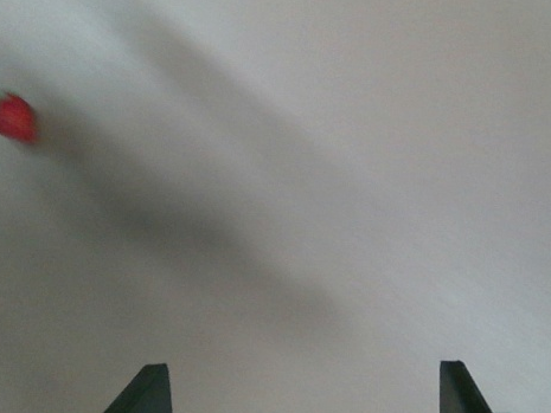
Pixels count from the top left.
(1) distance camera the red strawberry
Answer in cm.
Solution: About 31.5 centimeters.
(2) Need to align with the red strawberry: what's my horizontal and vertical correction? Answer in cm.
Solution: 21.3 centimeters to the left and 10.1 centimeters up in the gripper's frame.
